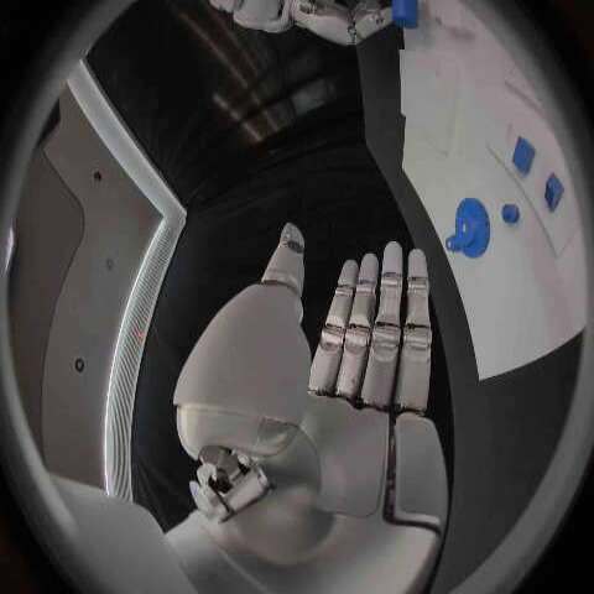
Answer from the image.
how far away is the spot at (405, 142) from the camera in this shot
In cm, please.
26.7 centimeters
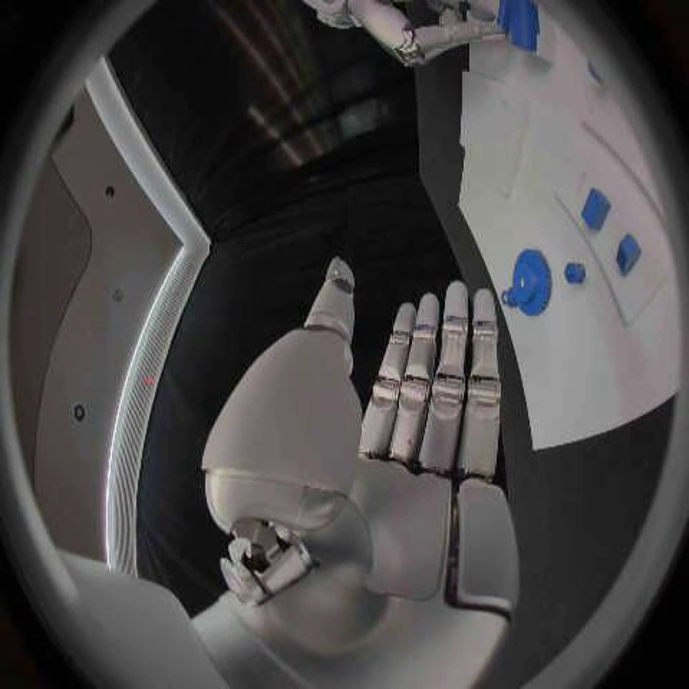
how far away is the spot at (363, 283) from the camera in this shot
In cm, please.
86.5 centimeters
